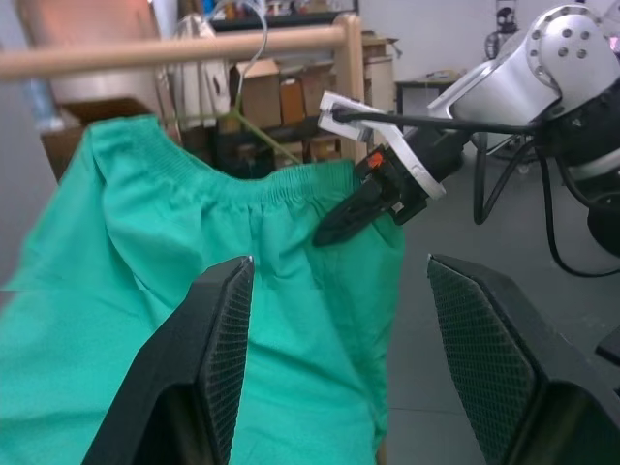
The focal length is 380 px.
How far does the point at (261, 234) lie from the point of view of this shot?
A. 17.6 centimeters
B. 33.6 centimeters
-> B
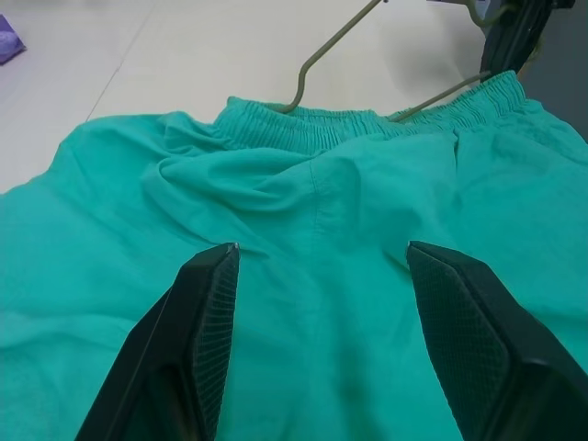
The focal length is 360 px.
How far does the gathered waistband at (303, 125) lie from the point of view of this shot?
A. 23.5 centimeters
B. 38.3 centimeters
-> A
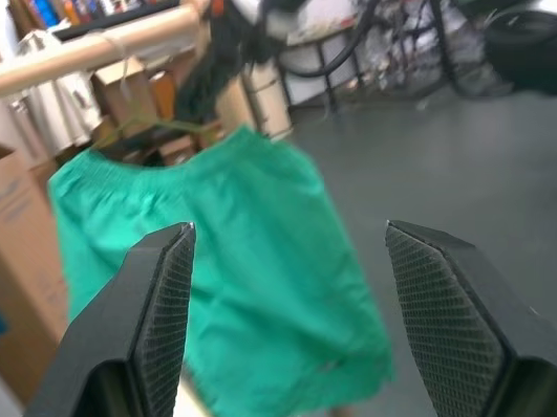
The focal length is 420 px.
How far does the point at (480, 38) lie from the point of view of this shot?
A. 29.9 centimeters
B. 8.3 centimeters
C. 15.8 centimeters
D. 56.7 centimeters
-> A
